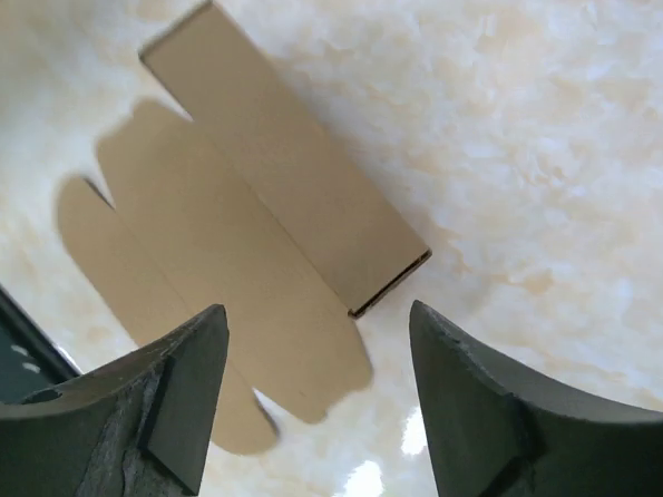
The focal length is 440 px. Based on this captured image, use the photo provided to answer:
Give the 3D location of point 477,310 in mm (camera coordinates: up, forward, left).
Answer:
(-42, 293, -98)

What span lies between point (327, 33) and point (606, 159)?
0.696 feet

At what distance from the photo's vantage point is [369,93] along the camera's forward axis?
313 mm

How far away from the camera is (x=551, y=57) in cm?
29.4

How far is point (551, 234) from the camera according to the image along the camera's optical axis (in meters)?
0.288

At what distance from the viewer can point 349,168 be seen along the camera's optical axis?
0.716 ft

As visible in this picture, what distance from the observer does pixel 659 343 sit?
0.896 feet

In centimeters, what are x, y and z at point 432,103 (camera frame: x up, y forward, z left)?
(10.2, 30.5, -7.1)

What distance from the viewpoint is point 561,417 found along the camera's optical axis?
61 millimetres

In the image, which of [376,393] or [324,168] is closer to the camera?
[324,168]

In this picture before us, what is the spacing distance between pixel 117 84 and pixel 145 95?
0.027 metres

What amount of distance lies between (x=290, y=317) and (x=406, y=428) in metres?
0.111

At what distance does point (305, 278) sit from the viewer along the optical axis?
0.314 meters

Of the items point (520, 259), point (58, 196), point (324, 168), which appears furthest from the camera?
point (58, 196)

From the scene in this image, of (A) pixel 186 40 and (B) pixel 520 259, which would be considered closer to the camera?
(A) pixel 186 40

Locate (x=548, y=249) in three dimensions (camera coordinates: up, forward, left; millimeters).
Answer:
(0, 287, -143)

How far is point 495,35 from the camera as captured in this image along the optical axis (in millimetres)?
301

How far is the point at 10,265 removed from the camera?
1.167 ft

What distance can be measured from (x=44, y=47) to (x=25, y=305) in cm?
21.5

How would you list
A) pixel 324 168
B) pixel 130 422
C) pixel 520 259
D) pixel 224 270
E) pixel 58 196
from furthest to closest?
1. pixel 58 196
2. pixel 224 270
3. pixel 520 259
4. pixel 324 168
5. pixel 130 422

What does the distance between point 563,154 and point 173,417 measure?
0.289 m

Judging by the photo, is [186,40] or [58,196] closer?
[186,40]

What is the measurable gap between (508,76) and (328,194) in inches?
6.79
